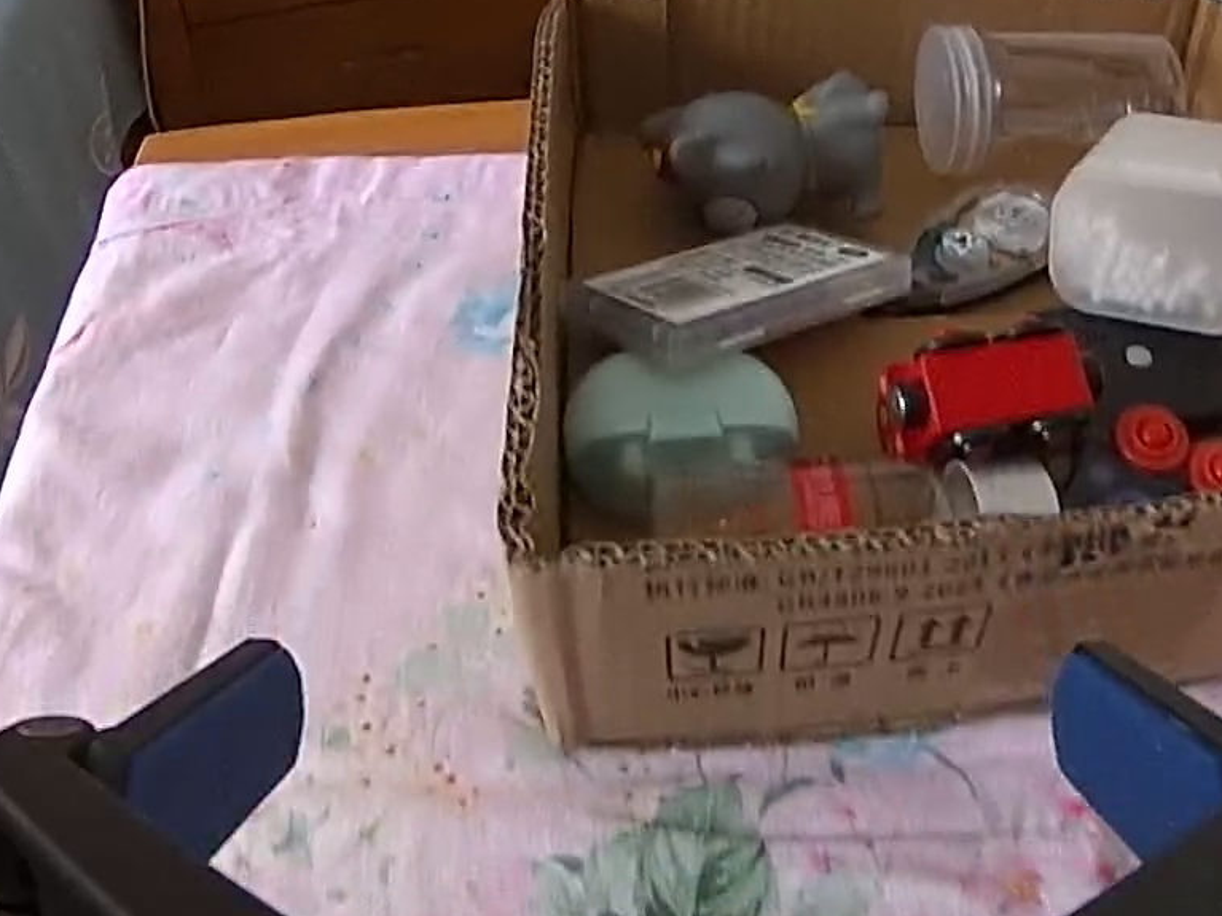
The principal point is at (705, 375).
### Estimate where the toy train is relative to the camera in 3D, returning x, y, z in centimetres with axes x right, y down, z forward.
7.2, 0.5, 27.3

### Report x, y, z in centimetres for the jar, relative to the camera, with axes x right, y down, z forward.
12.7, -9.8, 39.6

### how far is the small bottle from the camera along each axis (x right, y down, z forward)? give three numbers in centimetres.
2.6, 2.7, 25.3

